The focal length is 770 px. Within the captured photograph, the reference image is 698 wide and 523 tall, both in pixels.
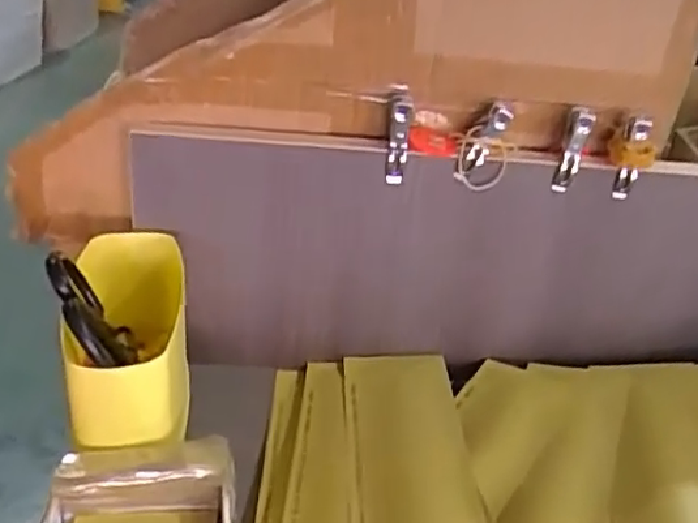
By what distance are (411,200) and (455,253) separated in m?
0.064

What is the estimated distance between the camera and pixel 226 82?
52.1 cm

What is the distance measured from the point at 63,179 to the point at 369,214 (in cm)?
22.8

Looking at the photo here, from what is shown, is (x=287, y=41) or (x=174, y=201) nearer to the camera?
(x=287, y=41)

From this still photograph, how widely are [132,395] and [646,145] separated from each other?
0.371 m

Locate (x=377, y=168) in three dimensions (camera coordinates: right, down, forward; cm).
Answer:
(2.0, -6.5, 53.9)

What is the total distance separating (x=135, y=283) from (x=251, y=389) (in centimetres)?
12.3

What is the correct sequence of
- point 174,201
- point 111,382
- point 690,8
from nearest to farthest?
point 111,382, point 690,8, point 174,201

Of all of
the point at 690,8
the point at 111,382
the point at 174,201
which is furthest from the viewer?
the point at 174,201

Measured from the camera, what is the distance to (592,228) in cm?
56.6

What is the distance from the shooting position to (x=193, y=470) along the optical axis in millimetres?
455

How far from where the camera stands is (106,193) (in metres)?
0.576

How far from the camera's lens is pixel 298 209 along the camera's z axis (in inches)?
22.51

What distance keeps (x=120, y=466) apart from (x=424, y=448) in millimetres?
197

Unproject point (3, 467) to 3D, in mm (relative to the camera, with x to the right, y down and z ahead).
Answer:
(-621, 370, 1409)

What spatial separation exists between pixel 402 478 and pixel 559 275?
0.208m

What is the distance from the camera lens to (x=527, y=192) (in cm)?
54.4

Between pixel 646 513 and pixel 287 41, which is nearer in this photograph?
pixel 646 513

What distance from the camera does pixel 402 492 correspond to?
480 mm

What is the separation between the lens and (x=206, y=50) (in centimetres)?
51.4

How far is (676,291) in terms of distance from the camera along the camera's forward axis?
0.593 metres

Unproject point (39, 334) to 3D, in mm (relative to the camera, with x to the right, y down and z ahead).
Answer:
(-784, 185, 1978)

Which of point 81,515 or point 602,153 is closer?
point 81,515
